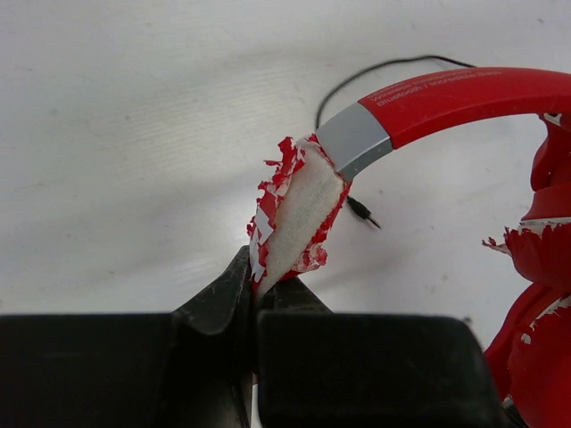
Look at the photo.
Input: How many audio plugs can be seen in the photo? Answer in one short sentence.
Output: There is one audio plug in view.
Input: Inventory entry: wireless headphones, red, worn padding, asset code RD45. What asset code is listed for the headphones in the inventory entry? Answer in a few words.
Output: Asset code RD45
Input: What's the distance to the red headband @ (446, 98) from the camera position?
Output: Close to 8.4 cm.
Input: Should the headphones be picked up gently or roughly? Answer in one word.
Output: Gently
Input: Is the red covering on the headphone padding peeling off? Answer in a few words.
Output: Yes, it is peeling.
